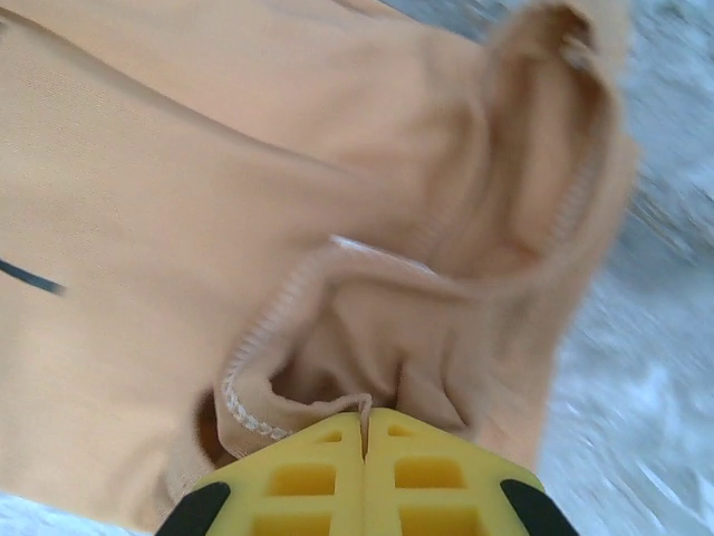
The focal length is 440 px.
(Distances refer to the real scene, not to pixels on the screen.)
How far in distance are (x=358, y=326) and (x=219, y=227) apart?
0.052 metres

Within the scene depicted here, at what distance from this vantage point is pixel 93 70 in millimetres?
128

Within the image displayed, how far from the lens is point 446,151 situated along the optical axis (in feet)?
0.474

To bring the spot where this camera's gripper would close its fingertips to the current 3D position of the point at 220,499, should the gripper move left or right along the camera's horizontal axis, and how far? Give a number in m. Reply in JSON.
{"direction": "left", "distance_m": 0.020}

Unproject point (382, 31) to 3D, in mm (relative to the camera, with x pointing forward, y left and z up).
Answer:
(144, -8, 79)

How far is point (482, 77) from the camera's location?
0.149 meters

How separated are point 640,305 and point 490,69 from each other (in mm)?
113

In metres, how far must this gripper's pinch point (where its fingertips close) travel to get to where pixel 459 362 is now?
0.057

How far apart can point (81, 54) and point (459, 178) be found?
0.398 ft

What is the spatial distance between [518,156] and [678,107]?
0.088m

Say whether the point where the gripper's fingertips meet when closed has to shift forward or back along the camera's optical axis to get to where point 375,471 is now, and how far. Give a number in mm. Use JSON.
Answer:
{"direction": "back", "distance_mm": 27}

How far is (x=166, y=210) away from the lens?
0.129 meters

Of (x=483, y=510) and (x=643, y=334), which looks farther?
(x=643, y=334)

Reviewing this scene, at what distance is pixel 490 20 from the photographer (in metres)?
0.163

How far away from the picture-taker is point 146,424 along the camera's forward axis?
0.433 feet

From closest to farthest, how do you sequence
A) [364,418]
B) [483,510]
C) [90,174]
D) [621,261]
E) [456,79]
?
[483,510] < [364,418] < [90,174] < [456,79] < [621,261]

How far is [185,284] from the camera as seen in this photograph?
13.0 cm

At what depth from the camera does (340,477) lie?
0.066 metres

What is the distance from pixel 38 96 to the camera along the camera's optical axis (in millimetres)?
126

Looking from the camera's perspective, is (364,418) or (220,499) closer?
(220,499)

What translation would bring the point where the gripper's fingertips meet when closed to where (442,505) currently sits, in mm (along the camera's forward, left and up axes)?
(-35, -10, 3)

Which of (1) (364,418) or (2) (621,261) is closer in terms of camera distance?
(1) (364,418)

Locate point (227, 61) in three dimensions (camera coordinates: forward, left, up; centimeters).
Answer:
(13.3, 4.0, 6.3)

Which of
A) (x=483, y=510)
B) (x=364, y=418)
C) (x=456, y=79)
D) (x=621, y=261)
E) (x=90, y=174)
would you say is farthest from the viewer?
(x=621, y=261)

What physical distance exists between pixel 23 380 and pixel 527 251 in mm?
161

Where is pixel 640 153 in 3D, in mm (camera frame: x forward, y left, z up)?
(174, -114, 46)

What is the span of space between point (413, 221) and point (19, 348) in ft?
0.412
